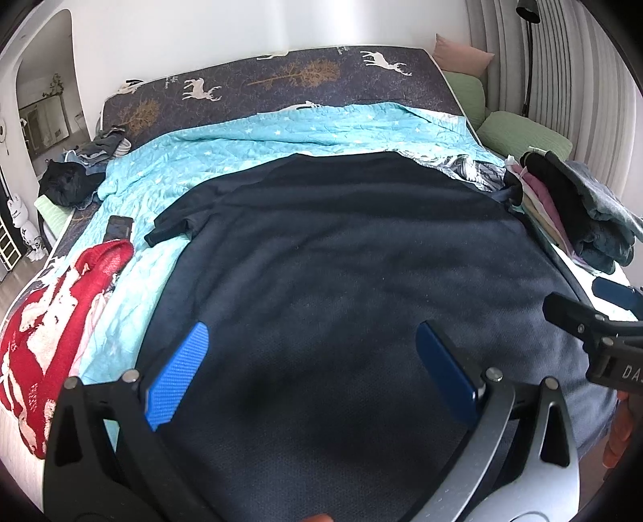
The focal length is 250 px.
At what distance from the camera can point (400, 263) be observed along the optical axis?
0.733 feet

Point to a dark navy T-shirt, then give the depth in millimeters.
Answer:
(354, 273), 215 millimeters

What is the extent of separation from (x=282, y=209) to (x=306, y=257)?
0.092 metres

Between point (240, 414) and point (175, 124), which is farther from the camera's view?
point (175, 124)

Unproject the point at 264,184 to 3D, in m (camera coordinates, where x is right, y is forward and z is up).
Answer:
(-0.078, 0.395, 0.120)

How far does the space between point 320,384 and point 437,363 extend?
3.59 inches

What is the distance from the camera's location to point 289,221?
0.926ft

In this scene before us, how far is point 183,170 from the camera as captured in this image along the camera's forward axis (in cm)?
73.6

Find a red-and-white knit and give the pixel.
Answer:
[52, 329]

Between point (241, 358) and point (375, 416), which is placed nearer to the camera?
point (375, 416)

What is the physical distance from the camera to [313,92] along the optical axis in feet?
3.130

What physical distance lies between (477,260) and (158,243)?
43.1cm

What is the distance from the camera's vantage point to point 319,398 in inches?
5.68

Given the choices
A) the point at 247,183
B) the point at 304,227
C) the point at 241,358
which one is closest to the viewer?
the point at 241,358

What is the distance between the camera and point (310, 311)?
0.190 metres

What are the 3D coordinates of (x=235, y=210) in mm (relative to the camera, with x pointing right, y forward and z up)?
(-101, 317, 62)

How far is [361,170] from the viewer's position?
409mm

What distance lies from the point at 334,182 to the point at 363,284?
22.0cm

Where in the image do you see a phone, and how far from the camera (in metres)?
(119, 229), 0.506 metres

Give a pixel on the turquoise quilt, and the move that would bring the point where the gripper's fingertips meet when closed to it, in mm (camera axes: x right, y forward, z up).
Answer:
[249,152], offset (-212, 651, 391)

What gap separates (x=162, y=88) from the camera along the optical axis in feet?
3.116
